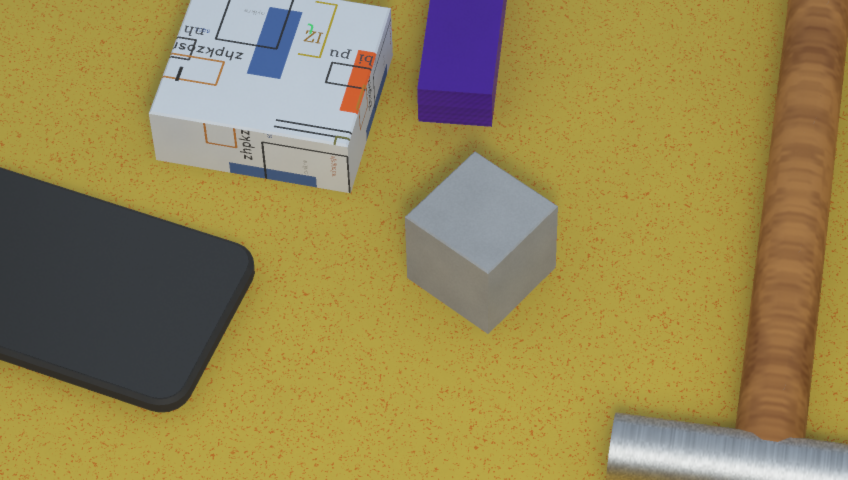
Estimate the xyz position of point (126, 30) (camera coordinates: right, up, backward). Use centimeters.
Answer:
(-12.1, 8.5, -107.7)

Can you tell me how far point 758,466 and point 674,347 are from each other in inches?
2.96

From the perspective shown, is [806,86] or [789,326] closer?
[789,326]

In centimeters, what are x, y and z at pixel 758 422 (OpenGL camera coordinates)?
(11.8, -6.4, -93.2)

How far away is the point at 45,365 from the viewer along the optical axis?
97.3 cm

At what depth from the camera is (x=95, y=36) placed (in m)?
1.07

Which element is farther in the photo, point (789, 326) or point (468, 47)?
point (468, 47)

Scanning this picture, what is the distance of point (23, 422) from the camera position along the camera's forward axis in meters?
0.97

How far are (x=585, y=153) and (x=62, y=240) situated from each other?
0.20 metres

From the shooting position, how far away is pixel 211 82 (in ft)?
3.35

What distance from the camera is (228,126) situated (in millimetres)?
1008

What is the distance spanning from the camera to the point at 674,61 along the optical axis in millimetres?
1062

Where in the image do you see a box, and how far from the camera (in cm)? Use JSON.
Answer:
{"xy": [274, 89], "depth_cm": 101.8}

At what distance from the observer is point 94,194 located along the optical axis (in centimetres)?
102.8

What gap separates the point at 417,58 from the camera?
41.94 inches

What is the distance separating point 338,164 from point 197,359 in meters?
0.10

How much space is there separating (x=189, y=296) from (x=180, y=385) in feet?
0.13
